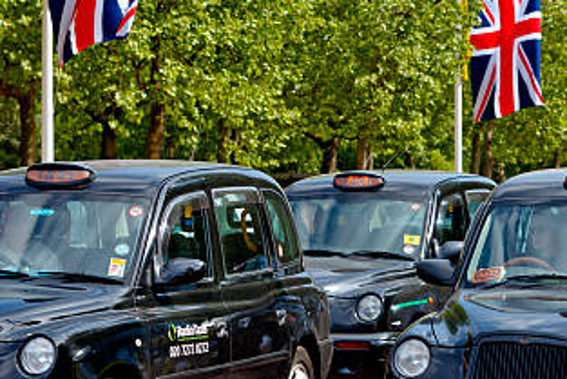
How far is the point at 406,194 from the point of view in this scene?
1564 cm

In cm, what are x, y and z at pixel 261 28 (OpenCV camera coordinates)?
(-52, -385, 3796)

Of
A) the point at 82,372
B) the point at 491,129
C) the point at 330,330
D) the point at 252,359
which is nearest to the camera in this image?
the point at 82,372

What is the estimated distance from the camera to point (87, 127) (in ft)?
129

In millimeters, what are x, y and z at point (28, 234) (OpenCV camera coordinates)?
(-1626, 290, 10165)

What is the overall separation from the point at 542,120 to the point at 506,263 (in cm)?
4167

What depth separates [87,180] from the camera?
34.1 ft

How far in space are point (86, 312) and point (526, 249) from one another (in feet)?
8.80

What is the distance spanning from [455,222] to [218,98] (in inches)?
811

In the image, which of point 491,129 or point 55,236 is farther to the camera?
point 491,129

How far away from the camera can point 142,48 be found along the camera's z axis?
34155 mm

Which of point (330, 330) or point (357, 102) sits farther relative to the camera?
point (357, 102)

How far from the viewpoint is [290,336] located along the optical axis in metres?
11.6

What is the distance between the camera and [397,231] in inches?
606

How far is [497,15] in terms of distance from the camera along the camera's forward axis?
1197 inches

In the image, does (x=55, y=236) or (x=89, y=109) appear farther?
(x=89, y=109)

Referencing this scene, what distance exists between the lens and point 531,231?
9.66 metres

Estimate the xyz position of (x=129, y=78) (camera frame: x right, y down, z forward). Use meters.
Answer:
(-3.38, -2.43, 35.07)

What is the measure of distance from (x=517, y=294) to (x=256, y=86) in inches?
1133

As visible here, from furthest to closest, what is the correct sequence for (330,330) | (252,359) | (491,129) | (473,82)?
(491,129) > (473,82) > (330,330) > (252,359)

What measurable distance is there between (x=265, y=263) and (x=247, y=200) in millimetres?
479

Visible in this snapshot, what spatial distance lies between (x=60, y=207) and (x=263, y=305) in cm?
177

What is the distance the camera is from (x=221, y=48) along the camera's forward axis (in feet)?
123
